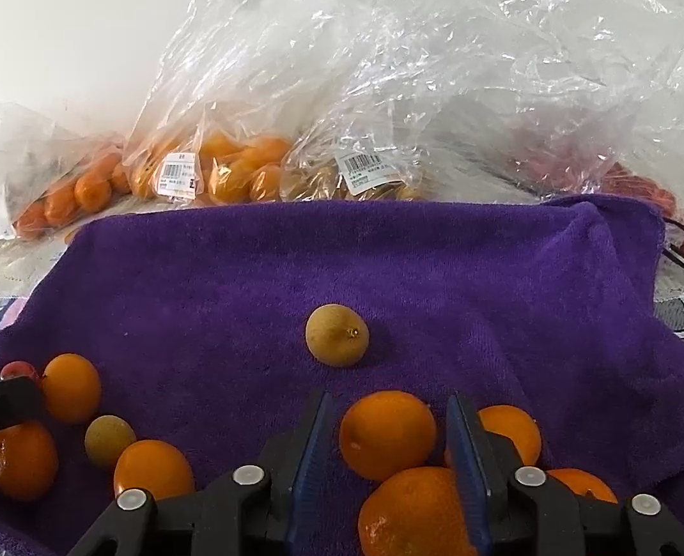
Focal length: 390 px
the purple towel at column 318, row 276 distance to camera: 21.8 centimetres
farther of pixel column 335, row 309 and pixel column 466, row 169: pixel column 466, row 169
distance to pixel column 238, row 20 minus distance to pixel column 104, row 329: 5.1 centimetres
pixel column 576, row 381 camera distance: 14.9 centimetres
depth of pixel column 585, row 405: 13.9 centimetres
viewer distance to pixel column 568, row 383: 14.9 centimetres
distance between the purple towel at column 318, row 276 and pixel column 576, row 381: 14.4 centimetres
